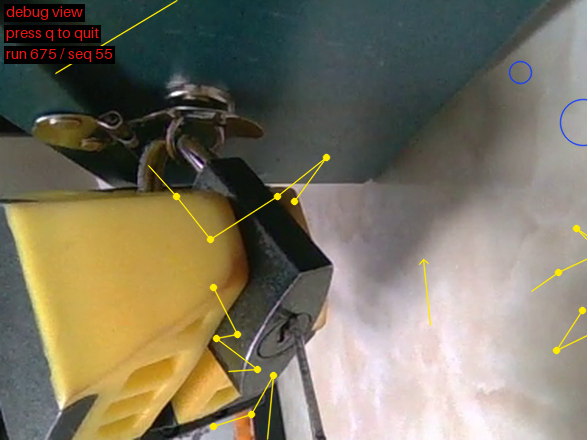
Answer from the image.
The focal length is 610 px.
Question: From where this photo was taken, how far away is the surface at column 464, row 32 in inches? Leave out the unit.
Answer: 3.9

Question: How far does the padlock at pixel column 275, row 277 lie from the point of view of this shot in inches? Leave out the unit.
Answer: 3.9

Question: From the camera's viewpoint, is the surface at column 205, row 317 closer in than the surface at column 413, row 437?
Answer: Yes

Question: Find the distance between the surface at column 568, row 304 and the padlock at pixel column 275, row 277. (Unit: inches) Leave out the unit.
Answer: 1.8

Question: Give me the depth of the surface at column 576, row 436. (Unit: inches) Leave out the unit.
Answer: 3.4

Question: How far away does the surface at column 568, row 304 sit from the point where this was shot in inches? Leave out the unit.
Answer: 3.5

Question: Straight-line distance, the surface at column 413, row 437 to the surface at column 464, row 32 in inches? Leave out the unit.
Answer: 4.0

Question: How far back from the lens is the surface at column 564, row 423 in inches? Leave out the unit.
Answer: 3.5

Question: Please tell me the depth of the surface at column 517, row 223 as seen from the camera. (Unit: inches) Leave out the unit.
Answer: 4.1

